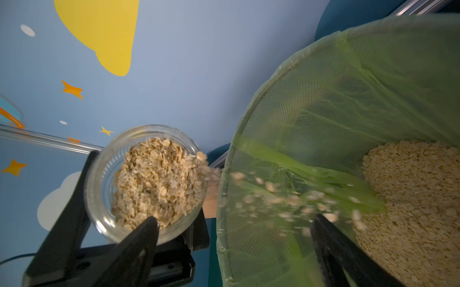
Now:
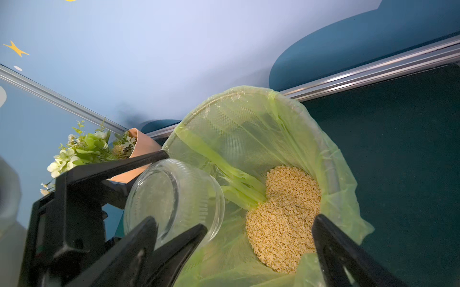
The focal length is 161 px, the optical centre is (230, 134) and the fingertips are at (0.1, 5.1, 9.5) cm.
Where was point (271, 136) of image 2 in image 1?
[352, 108]
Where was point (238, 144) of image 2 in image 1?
[308, 136]
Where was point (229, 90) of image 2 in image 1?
[278, 70]
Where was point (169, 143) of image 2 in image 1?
[230, 159]
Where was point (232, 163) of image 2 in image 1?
[308, 163]
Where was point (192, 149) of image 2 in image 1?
[256, 158]
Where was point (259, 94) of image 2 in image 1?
[320, 49]
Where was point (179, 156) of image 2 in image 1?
[244, 170]
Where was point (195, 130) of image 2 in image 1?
[252, 135]
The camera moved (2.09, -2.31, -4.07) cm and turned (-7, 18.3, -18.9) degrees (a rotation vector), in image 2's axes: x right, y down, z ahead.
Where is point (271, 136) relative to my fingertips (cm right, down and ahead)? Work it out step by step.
Same point in image 1: (352, 108)
Lens distortion: small
With the camera's turn undone = (352, 108) rotated by (7, -18.3, 18.9) degrees = (291, 121)
Shift in x = 291 - 271 = 20 px
Pixels from centre = 291 - 230 = 61 px
Depth = (focal length * move right - pixels from centre * move ahead) / shift = (161 * 2.09 - 61 * (-4.07)) / 20 = (336.49 - (-248.27)) / 20 = 584.76 / 20 = 29.2 cm
Right of the camera = (x - centre x) * depth / focal length = (271 - 230) * 29.2 / 161 = 7.4 cm
Down from the camera = (y - centre y) * depth / focal length = (136 - 134) * 29.2 / 161 = 0.4 cm
Offset = (right, down, depth) - fingertips = (7.4, 0.4, 29.2) - (0.1, 5.1, 9.5) = (7.3, -4.7, 19.7) cm
Between the fingers? no
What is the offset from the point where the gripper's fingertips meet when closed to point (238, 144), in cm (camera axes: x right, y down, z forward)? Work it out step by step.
Same point in image 1: (308, 136)
Lens distortion: small
With the camera's turn undone = (308, 136) rotated by (7, -18.3, 18.9) degrees = (251, 132)
Shift in x = 251 - 238 = 13 px
Pixels from centre = 251 - 230 = 21 px
Depth = (focal length * move right - pixels from centre * move ahead) / shift = (161 * 2.09 - 21 * (-4.07)) / 13 = (336.49 - (-85.47)) / 13 = 421.96 / 13 = 32.5 cm
Right of the camera = (x - centre x) * depth / focal length = (238 - 230) * 32.5 / 161 = 1.6 cm
Down from the camera = (y - centre y) * depth / focal length = (144 - 134) * 32.5 / 161 = 2.0 cm
Offset = (right, down, depth) - fingertips = (1.6, 2.0, 32.5) - (0.1, 5.1, 9.5) = (1.5, -3.1, 23.0) cm
Between the fingers? no
